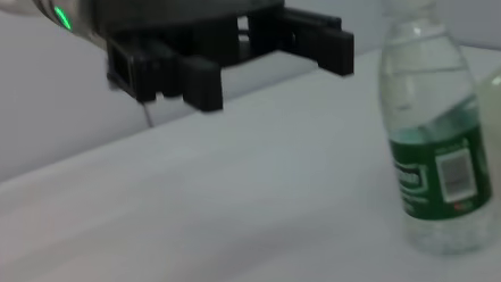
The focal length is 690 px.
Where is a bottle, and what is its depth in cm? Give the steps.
Position in the image: (429, 108)
Endpoints: (385, 123), (478, 107)
Apparent span = sqrt((478 - 385)**2 + (123 - 107)**2) = 94 px
True span ~ 5.7 cm
Depth = focal length * true span / apparent span = 690 * 5.7 / 94 = 41.8 cm
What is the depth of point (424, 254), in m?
0.442
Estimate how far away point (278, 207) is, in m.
0.562
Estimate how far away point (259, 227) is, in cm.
53.2
